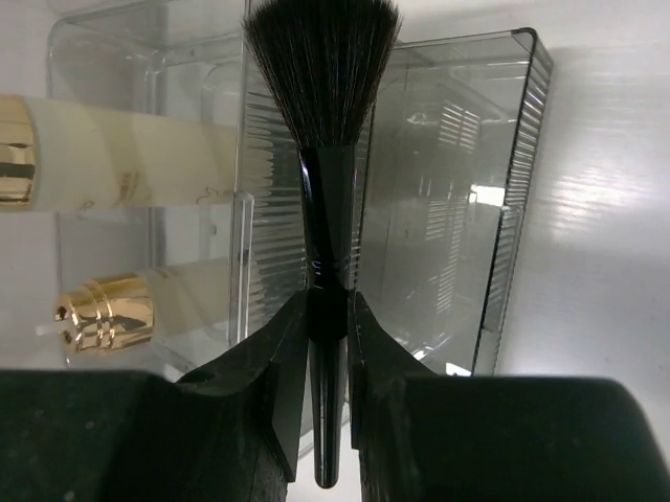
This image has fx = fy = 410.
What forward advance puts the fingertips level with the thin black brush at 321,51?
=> Roughly 2.5cm
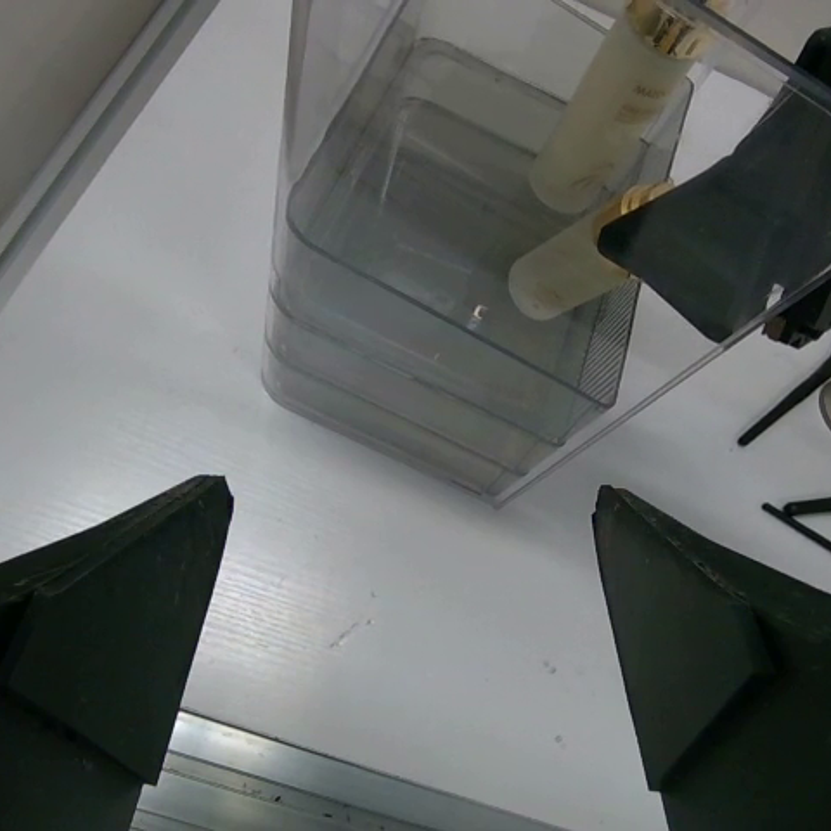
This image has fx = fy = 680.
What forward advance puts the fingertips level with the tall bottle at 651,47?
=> Roughly 24.4cm
